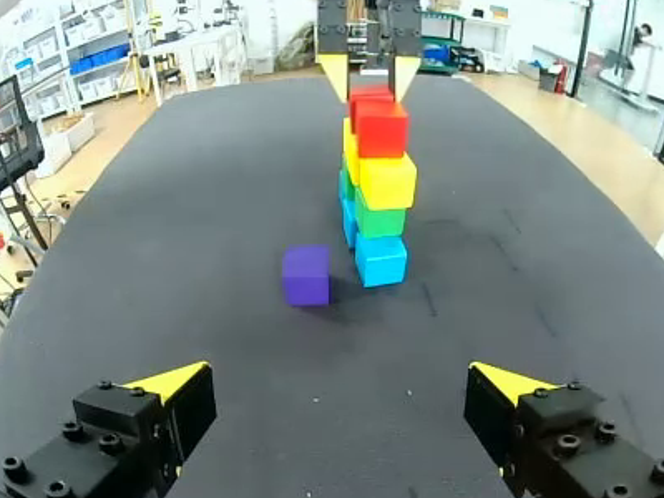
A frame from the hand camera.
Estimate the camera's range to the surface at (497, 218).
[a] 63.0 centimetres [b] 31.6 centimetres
[b] 31.6 centimetres
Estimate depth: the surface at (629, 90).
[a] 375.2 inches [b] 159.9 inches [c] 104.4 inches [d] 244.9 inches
[c] 104.4 inches
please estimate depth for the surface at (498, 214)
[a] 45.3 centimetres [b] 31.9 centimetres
[b] 31.9 centimetres
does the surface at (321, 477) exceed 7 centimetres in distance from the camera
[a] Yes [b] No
[a] Yes
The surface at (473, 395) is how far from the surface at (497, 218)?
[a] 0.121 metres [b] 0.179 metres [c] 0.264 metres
[c] 0.264 metres
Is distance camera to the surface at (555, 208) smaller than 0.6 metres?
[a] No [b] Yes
[b] Yes
